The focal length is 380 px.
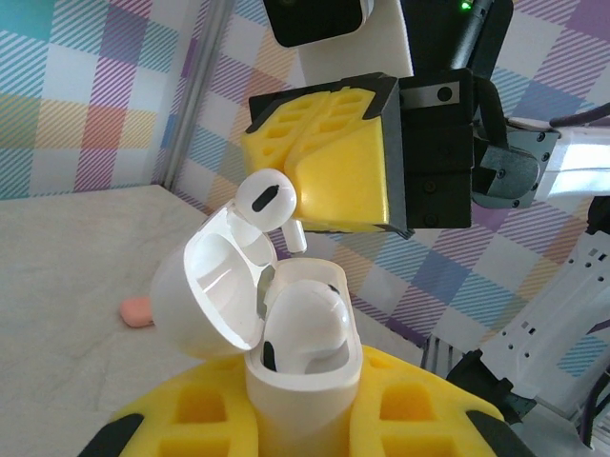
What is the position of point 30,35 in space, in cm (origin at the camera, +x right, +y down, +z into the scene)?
(-39.7, -28.7, 54.7)

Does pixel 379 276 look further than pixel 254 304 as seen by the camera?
Yes

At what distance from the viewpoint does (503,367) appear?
1.366 feet

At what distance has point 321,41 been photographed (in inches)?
6.63

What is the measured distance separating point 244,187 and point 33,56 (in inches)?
26.04

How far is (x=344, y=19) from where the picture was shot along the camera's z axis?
0.500ft

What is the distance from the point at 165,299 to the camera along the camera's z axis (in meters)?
0.060

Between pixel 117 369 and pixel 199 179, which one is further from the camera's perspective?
pixel 199 179

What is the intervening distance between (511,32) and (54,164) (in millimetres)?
847

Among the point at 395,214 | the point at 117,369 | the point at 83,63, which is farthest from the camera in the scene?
the point at 83,63

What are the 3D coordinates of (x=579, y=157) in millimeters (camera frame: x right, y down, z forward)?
(212, -55, 280)

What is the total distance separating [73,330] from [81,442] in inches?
5.60

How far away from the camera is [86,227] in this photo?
63.1cm

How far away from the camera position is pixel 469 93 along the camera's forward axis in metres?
0.153

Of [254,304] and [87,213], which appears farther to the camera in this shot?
[87,213]

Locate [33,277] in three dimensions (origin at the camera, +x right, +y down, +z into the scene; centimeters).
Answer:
(-34.5, 6.2, 48.0)

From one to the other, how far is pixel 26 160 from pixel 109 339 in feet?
1.285

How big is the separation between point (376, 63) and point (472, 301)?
697 mm

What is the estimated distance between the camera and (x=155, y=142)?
0.888m

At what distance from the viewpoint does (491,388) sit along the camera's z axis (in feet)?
1.383

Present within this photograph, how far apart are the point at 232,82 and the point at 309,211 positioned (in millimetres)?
848

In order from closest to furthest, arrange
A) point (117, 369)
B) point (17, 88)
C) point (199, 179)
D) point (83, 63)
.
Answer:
point (117, 369), point (17, 88), point (83, 63), point (199, 179)

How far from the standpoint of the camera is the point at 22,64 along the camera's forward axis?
55.5cm
